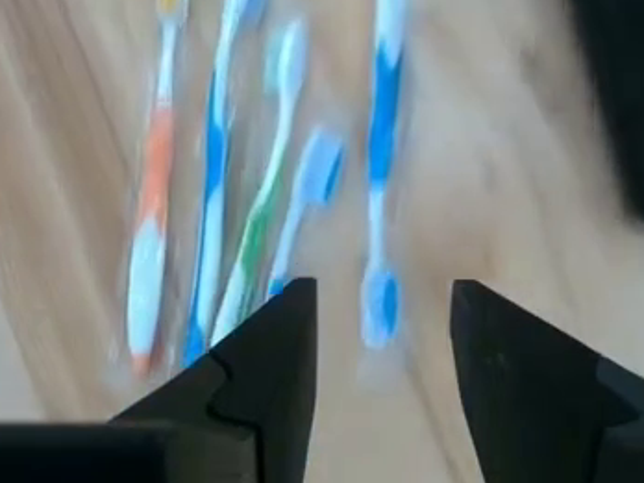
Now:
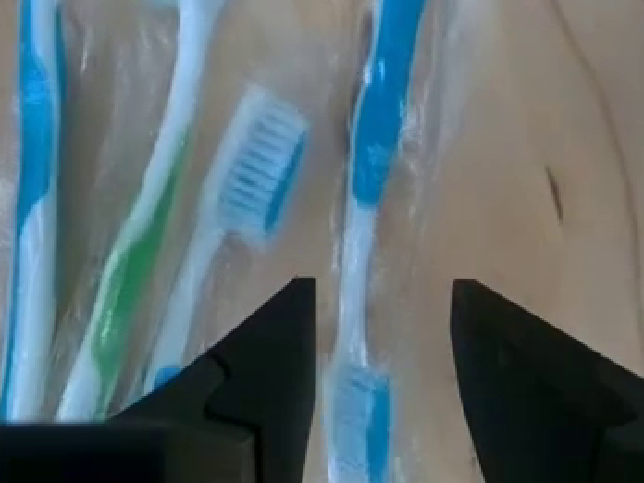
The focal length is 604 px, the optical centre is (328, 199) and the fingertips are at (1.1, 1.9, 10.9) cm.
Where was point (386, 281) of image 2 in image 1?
[392, 223]
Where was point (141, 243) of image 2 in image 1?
[265, 205]
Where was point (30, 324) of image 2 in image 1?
[212, 247]
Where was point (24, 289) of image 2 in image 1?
[207, 229]
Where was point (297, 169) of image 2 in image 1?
[339, 167]
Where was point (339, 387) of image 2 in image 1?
[368, 280]
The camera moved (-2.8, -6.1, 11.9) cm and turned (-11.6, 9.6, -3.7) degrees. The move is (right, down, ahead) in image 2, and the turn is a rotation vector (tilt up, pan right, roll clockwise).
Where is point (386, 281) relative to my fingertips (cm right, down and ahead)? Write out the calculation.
Match in image 1: (392, 223)
Lens distortion: small
Corrected for the turn = (392, 223) rotated by (11.6, -9.6, 3.7) degrees = (293, 101)
Disparity in y = 101 - 281 = -180 px
Pixels from centre = 101 - 199 = -98 px
Depth = (focal length * move down - pixels from centre * move ahead) / disparity = (604 * (-6.1) - (-98) * 11.9) / (-180) = (-3684.4 - (-1166.2)) / (-180) = -2518.2 / (-180) = 14.0 cm
Right of the camera = (x - centre x) * depth / focal length = (386 - 328) * 14.0 / 604 = 1.3 cm
Down from the camera = (y - centre y) * depth / focal length = (281 - 199) * 14.0 / 604 = 1.9 cm
Offset = (right, down, depth) - fingertips = (1.3, 1.9, 14.0) - (1.1, 1.9, 10.9) = (0.2, 0.0, 3.1) cm
Would the fingertips close on that exact spot? no
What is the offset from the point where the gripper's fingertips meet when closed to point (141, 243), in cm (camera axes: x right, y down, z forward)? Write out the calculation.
Match in image 1: (265, 205)
Lens distortion: small
Corrected for the turn = (265, 205) rotated by (11.6, -9.6, 3.7) degrees = (161, 71)
Disparity in y = 71 - 243 = -172 px
Pixels from centre = 71 - 199 = -128 px
Depth = (focal length * move down - pixels from centre * move ahead) / disparity = (604 * (-6.1) - (-128) * 11.9) / (-172) = (-3684.4 - (-1523.2)) / (-172) = -2161.2 / (-172) = 12.6 cm
Right of the camera = (x - centre x) * depth / focal length = (141 - 328) * 12.6 / 604 = -3.9 cm
Down from the camera = (y - centre y) * depth / focal length = (243 - 199) * 12.6 / 604 = 0.9 cm
Offset = (right, down, depth) - fingertips = (-3.9, 0.9, 12.6) - (1.1, 1.9, 10.9) = (-5.0, -1.0, 1.7) cm
Would the fingertips close on that exact spot? no
